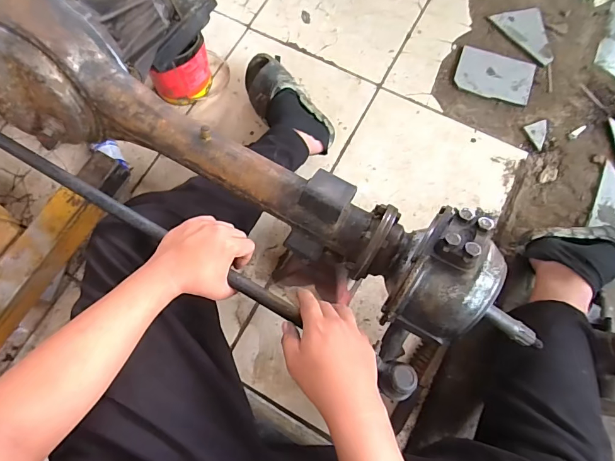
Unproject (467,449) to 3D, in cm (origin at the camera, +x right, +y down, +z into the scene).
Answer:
(23.5, 32.5, 59.3)

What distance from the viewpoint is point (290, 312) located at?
0.522m

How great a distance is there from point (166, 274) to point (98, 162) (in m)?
0.408

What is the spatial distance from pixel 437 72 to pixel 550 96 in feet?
0.874

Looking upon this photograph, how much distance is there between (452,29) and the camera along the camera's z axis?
1015 millimetres

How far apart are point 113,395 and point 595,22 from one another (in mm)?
1310

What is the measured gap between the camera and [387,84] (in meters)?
0.983

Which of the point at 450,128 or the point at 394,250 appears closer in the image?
the point at 394,250

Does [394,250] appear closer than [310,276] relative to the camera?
Yes

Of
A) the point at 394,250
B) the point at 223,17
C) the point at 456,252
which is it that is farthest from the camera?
the point at 223,17

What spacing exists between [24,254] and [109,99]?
34.8 cm

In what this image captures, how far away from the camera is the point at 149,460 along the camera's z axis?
0.415m

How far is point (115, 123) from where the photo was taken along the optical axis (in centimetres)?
59.9

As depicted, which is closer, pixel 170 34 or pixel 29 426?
pixel 29 426

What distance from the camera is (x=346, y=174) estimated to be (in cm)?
94.0

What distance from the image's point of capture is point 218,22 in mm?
1003

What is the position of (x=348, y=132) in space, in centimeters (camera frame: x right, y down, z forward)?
(9.8, -24.0, 95.6)

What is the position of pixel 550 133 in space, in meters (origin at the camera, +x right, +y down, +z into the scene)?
(0.564, -0.228, 0.953)

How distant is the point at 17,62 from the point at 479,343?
0.899m

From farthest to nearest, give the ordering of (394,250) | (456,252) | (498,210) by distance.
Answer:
1. (498,210)
2. (394,250)
3. (456,252)

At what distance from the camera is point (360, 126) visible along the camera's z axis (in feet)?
3.160

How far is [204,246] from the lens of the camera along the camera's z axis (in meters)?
0.503

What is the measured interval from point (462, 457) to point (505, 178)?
2.026 ft
